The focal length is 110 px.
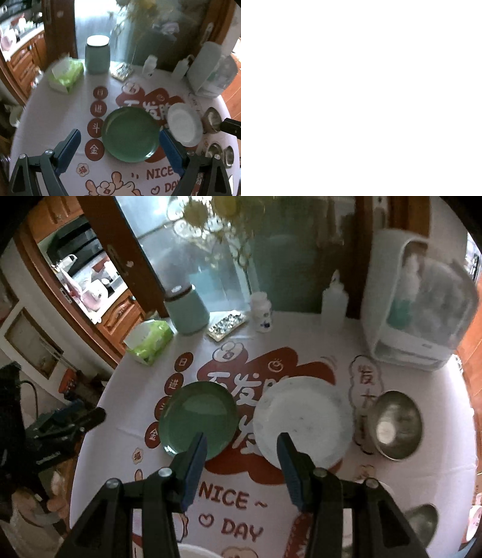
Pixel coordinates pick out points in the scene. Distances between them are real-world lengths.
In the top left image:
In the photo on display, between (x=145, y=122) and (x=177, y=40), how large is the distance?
0.43 meters

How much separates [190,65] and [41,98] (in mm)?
737

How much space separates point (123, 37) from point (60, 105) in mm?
406

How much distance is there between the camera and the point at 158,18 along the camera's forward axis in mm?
349

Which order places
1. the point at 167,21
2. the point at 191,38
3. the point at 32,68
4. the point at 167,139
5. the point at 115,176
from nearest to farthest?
1. the point at 167,139
2. the point at 115,176
3. the point at 167,21
4. the point at 191,38
5. the point at 32,68

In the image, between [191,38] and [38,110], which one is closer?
[38,110]

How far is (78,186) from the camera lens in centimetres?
19.1

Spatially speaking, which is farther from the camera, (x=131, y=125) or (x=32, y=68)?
(x=32, y=68)

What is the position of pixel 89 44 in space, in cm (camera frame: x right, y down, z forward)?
(-11.3, -19.9, 34.7)

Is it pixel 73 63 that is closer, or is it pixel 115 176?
pixel 115 176

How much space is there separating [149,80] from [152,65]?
0.257 feet

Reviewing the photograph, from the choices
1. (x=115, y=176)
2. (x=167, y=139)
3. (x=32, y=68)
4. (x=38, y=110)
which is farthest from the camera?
(x=32, y=68)

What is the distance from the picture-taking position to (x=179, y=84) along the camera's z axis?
0.49 metres

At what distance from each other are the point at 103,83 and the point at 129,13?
334 millimetres

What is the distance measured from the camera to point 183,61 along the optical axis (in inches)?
16.56

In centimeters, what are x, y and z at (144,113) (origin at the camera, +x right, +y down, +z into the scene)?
(7.7, 5.1, 33.5)

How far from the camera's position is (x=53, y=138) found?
258mm

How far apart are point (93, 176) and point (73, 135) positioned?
21.2cm

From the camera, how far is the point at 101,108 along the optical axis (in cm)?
34.9

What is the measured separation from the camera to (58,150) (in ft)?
0.23

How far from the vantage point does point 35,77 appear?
3.333 feet

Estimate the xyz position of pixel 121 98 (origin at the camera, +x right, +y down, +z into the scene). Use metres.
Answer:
(0.004, 0.002, 0.383)

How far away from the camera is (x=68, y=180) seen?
195mm
